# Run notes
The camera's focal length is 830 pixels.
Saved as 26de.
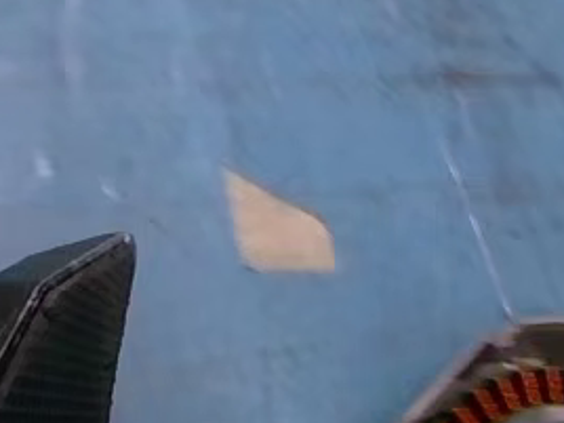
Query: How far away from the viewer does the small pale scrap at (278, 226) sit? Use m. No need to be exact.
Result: 0.21 metres
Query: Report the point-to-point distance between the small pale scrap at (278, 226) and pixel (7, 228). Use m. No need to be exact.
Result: 0.06 metres
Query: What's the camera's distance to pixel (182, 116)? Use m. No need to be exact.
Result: 0.21 metres
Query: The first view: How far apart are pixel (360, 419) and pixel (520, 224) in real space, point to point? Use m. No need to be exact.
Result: 0.08 metres
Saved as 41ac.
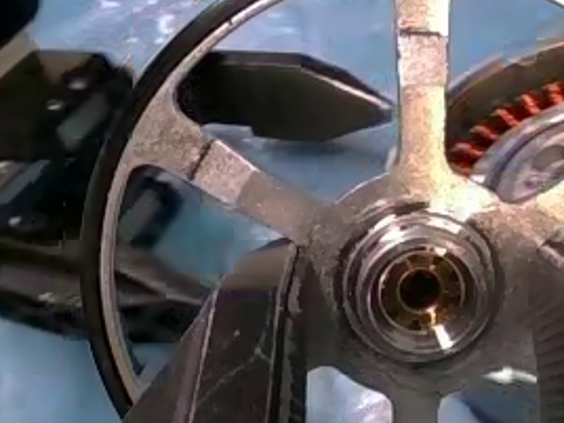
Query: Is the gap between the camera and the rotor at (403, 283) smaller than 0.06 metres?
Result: no
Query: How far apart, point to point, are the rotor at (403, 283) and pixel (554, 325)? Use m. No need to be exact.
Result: 0.02 metres
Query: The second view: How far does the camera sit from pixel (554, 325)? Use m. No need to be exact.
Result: 0.09 metres
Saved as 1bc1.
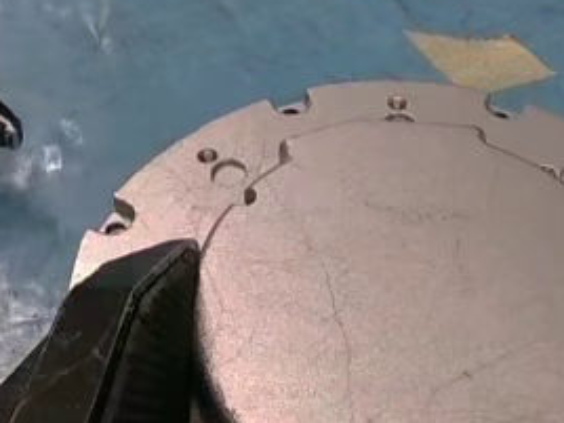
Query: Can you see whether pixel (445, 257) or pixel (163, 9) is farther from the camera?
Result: pixel (163, 9)
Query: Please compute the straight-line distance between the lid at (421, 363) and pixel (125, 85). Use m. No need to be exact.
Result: 0.12 metres
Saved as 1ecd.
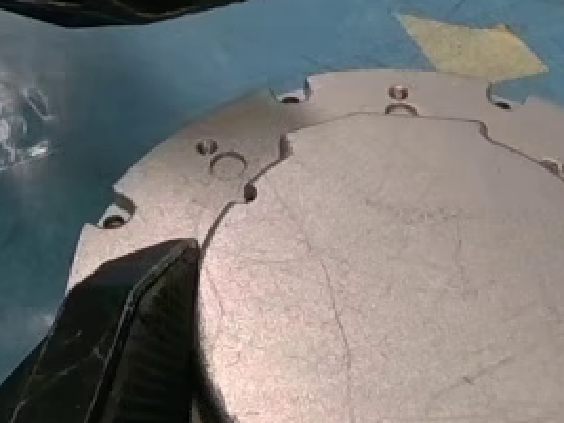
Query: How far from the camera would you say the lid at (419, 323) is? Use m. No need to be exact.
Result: 0.10 metres
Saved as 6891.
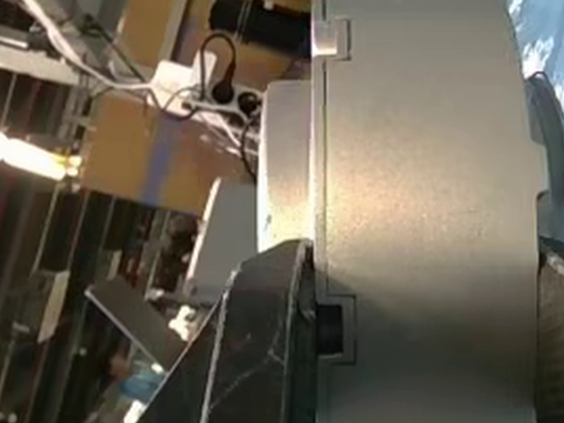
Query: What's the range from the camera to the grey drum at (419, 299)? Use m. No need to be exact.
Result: 0.09 metres
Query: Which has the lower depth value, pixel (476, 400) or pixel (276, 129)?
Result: pixel (476, 400)
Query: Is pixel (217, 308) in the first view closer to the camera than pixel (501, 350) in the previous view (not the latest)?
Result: no
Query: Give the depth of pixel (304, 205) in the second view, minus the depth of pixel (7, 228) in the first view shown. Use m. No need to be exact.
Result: -0.08 metres
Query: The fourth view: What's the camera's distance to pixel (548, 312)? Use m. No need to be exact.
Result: 0.10 metres
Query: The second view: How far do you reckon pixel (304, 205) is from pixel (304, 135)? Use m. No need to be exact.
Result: 0.14 metres
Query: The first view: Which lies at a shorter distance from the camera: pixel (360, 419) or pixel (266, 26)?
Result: pixel (360, 419)
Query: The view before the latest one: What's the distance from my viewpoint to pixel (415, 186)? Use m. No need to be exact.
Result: 0.11 metres
